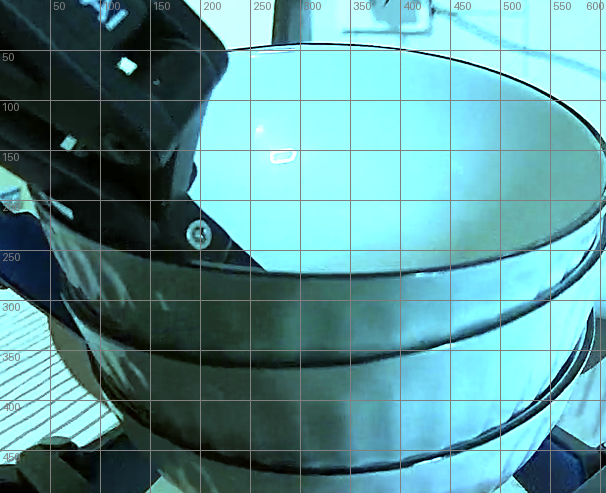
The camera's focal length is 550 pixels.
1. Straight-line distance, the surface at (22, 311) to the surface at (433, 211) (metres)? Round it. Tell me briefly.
approx 0.38 m
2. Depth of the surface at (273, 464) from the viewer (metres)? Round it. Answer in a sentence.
I'd estimate 0.08 m.
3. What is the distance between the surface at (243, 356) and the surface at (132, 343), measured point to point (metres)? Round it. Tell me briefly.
0.02 m or so.
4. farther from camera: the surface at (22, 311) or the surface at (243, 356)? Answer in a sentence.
That would be the surface at (22, 311).
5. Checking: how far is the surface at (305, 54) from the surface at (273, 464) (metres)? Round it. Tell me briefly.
Around 0.11 m, point to point.
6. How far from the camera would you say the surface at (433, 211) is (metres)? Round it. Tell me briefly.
0.14 m.
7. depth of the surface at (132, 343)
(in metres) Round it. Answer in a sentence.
It's 0.07 m away.
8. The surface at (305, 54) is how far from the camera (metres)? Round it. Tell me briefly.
Looks like 0.14 m.
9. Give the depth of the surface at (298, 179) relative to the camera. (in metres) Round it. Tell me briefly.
0.15 m from the camera.
